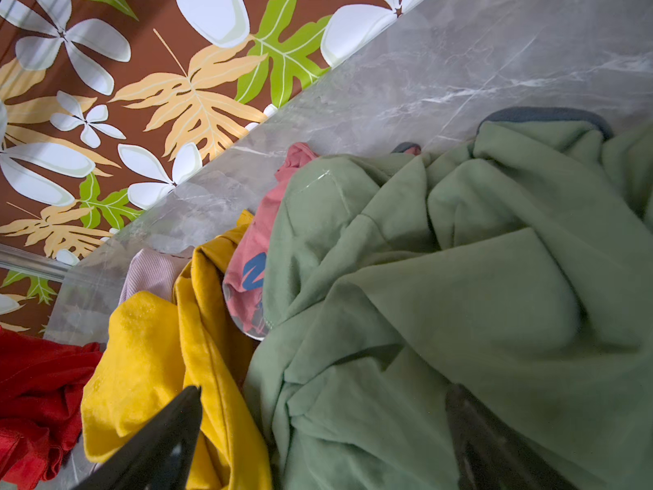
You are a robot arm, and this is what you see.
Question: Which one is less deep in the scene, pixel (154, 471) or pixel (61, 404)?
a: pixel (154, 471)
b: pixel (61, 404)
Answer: a

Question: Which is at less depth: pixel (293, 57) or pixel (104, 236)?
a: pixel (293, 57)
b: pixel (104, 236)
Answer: a

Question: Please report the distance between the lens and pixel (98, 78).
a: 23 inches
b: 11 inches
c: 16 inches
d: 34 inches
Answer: c

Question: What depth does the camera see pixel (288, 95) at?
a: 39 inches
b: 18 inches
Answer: b

